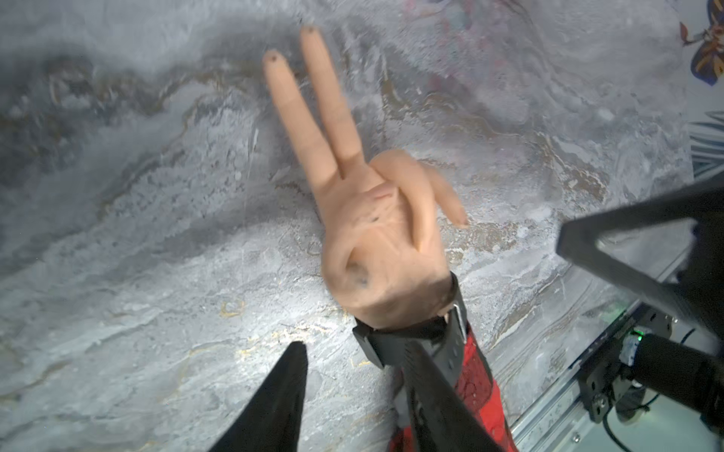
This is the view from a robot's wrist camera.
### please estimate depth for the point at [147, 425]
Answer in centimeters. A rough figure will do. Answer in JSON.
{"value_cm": 15}

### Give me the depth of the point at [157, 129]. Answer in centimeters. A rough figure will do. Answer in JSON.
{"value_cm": 14}

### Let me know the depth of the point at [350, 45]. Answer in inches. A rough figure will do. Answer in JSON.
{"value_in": 7}

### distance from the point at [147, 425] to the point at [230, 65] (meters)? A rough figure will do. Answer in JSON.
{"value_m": 0.20}

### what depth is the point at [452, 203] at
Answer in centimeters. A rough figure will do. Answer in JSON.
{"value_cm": 14}

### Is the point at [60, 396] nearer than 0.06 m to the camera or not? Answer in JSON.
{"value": false}

